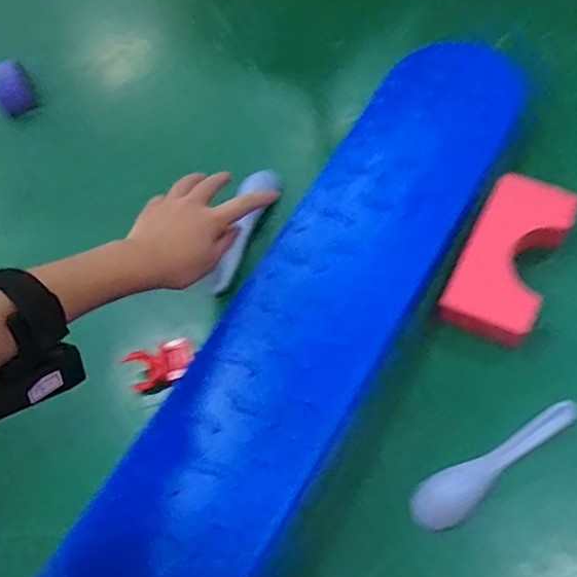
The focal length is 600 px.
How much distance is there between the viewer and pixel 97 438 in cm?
54.7

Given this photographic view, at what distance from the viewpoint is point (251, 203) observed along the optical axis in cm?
51.2

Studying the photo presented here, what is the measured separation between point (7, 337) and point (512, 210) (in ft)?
1.36

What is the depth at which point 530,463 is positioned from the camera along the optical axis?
0.48 meters

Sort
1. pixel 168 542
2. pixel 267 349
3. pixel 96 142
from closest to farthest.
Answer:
pixel 168 542, pixel 267 349, pixel 96 142

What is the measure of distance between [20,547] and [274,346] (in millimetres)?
285

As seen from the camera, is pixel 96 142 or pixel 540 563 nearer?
pixel 540 563

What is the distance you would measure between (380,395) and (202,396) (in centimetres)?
15.0

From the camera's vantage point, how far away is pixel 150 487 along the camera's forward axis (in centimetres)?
45.1

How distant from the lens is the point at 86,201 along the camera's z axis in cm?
84.7

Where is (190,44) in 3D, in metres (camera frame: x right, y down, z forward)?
(-0.130, -0.324, 0.814)

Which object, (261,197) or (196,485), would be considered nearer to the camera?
(196,485)

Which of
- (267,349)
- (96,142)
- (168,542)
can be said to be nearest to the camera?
(168,542)

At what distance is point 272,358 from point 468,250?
19.4 cm

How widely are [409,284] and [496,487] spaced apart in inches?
6.87

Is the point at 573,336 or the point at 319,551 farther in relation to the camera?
the point at 573,336

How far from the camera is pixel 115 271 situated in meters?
0.43

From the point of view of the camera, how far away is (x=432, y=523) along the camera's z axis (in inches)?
18.52

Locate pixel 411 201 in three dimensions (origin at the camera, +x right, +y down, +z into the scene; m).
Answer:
(0.110, -0.078, 0.546)

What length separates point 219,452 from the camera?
45.7cm

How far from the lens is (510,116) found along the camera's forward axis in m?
0.57

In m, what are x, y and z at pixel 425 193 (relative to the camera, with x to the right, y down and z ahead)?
(0.122, -0.084, 0.546)

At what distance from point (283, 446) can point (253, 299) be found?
0.13 metres
